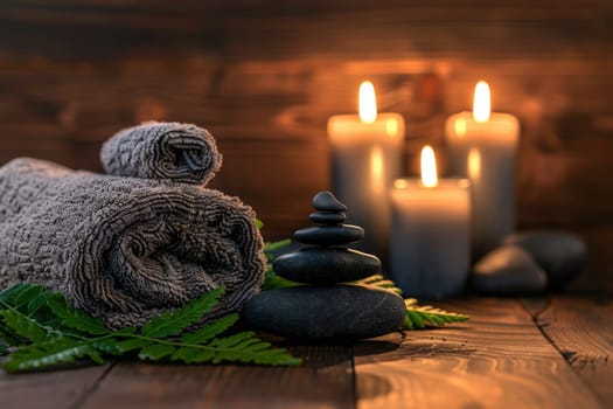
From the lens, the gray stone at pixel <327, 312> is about 87.2 cm away.
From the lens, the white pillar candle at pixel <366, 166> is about 117.3 cm away.
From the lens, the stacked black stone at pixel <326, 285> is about 89.6 cm away.
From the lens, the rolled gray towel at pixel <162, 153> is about 90.8 cm away.
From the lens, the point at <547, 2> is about 123.6 cm away.
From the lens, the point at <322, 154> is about 127.1 cm away.
